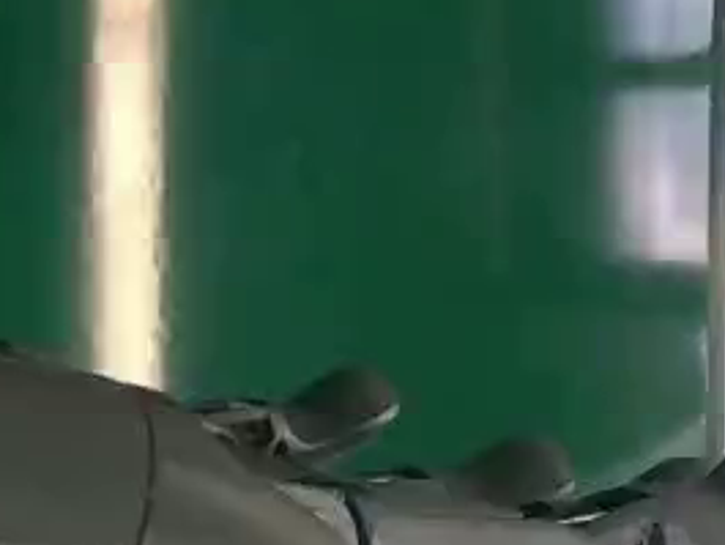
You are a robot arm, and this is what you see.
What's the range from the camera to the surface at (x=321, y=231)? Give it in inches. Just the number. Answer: 18.6
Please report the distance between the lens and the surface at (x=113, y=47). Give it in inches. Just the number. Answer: 15.5
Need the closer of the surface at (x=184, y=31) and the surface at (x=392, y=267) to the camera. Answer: surface at (x=184, y=31)
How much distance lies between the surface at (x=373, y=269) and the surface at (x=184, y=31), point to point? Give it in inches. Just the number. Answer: 5.3
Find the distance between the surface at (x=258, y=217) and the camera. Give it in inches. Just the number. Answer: 17.7
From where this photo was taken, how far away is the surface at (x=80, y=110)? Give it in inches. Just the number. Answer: 15.3
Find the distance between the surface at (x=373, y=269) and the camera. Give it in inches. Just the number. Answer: 19.6
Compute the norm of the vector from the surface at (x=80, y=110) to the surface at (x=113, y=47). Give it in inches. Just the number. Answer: 0.9
